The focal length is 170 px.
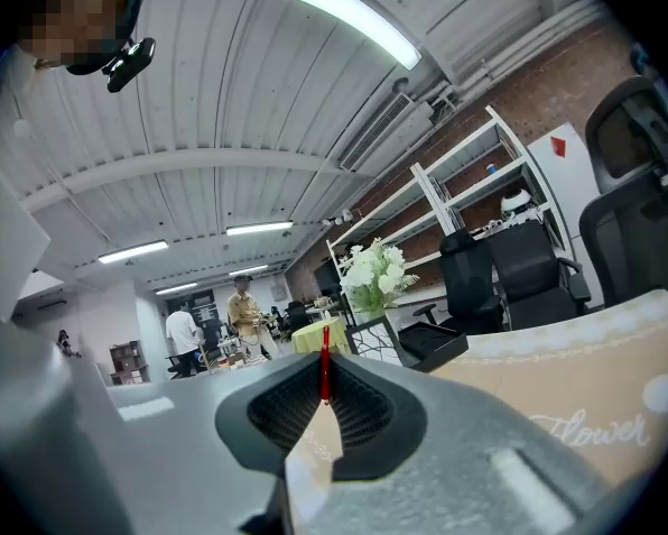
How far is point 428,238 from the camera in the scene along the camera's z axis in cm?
224.4

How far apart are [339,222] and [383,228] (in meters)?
0.78

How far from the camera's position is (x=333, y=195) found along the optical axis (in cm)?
326.2

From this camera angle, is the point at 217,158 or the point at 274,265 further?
the point at 274,265

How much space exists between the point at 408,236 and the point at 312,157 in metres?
1.77

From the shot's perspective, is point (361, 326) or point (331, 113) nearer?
point (361, 326)

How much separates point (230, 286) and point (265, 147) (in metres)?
3.88

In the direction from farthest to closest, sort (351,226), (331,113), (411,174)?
(351,226) > (411,174) > (331,113)

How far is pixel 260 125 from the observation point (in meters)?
1.40

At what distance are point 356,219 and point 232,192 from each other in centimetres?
197.3

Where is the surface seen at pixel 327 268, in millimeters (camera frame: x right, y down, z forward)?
(-133, 23, 3618)

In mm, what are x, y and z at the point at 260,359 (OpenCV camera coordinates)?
(-668, 845, 1357)

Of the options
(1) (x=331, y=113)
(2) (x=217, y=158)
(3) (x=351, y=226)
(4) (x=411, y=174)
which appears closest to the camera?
(2) (x=217, y=158)

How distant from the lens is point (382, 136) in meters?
1.82

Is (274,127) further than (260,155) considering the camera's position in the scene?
No

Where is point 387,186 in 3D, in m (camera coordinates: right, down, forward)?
(0.890, -1.341, 2.610)

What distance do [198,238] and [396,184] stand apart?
3732mm

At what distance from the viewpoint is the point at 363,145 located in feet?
6.35

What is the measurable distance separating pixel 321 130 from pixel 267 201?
4.904ft

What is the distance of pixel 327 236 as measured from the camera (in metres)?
4.03

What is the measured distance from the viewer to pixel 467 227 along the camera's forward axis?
1.77 m

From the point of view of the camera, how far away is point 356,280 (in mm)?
433

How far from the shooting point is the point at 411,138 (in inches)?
73.80
